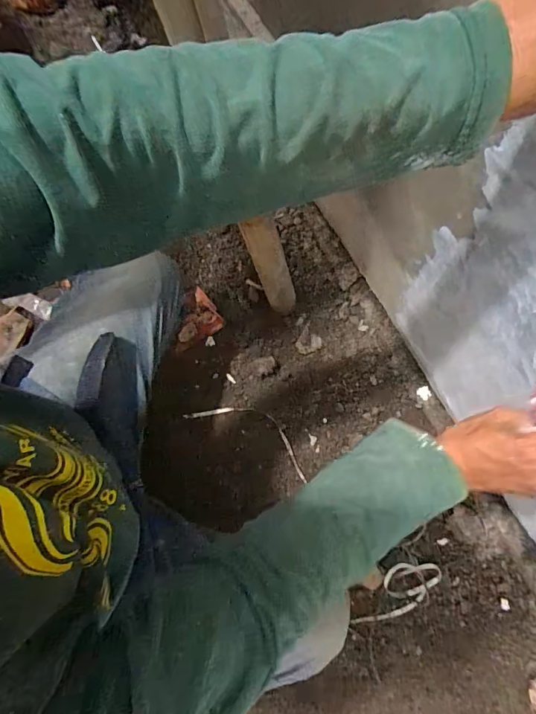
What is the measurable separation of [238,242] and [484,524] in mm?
730

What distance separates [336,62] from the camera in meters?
0.234

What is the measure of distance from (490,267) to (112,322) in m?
0.497

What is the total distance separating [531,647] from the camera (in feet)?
2.338

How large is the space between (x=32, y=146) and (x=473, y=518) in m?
0.841

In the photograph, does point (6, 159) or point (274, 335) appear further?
point (274, 335)

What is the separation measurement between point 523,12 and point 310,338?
2.217ft

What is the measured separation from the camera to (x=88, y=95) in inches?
8.75

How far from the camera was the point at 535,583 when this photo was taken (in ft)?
2.374

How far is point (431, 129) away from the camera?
10.16 inches

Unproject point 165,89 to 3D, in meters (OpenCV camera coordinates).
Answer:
(-0.056, -0.146, 0.226)

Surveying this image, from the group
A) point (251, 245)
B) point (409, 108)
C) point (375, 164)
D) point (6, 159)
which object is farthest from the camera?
point (251, 245)

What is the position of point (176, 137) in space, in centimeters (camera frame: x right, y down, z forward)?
(-5.3, -12.6, 23.9)

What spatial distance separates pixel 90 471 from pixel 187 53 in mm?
343

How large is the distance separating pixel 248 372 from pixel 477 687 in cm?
69.0

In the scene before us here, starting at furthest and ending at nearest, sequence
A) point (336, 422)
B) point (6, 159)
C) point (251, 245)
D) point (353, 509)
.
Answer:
1. point (336, 422)
2. point (251, 245)
3. point (353, 509)
4. point (6, 159)

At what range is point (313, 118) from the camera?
0.245m

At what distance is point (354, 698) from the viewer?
72.5 cm

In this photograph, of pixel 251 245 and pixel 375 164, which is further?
pixel 251 245

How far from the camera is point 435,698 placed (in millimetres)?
722

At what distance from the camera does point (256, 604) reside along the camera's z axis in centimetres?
34.3

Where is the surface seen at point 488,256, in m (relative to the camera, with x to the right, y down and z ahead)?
(0.254, -0.115, 0.478)

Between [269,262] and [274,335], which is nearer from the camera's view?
[269,262]
